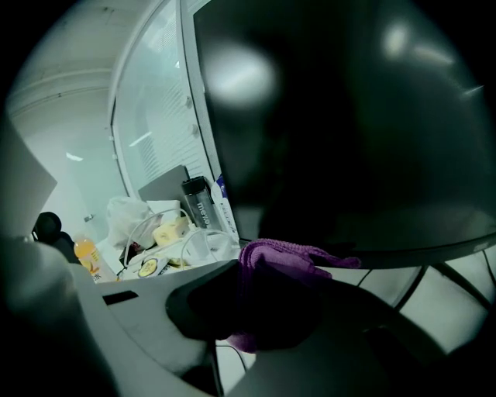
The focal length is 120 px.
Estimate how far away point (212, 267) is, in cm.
8.8
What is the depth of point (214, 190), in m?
0.289
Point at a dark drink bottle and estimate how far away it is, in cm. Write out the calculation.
Location: (201, 204)
Endpoints: (192, 178), (208, 228)
Size in the image = √((208 - 192)² + (228 - 178)²) = 52 px
True size ≈ 15.0 cm
Distance from the camera = focal length × true size / size in the image = 120 × 15.0 / 52 = 34.6 cm
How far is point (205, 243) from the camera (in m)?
0.262
